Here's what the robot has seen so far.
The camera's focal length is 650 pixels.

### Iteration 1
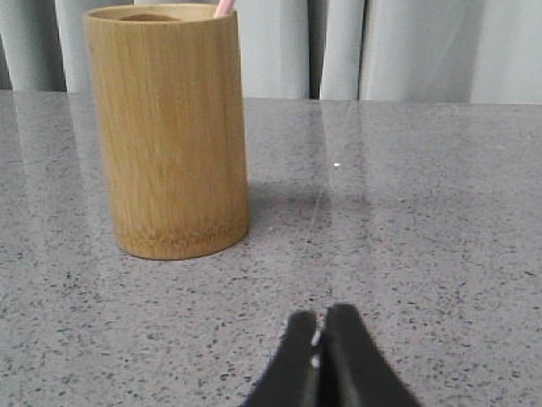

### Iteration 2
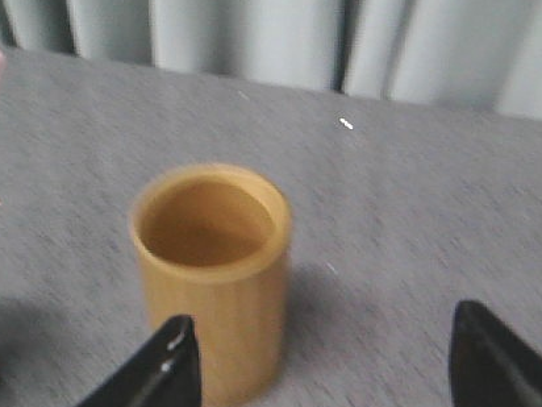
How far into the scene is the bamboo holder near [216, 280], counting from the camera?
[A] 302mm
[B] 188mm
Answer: [A] 302mm
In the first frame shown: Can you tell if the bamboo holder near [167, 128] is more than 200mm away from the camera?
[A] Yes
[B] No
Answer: [A] Yes
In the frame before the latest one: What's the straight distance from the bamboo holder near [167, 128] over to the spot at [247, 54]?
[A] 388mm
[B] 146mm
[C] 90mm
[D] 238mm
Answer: [A] 388mm
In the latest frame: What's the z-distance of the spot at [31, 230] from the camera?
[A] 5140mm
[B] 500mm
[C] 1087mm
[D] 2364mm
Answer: [B] 500mm
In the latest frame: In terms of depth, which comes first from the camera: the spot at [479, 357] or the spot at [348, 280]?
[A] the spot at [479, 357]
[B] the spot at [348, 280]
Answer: [A] the spot at [479, 357]
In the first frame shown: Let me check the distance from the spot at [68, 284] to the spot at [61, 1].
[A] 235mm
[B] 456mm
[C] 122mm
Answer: [B] 456mm
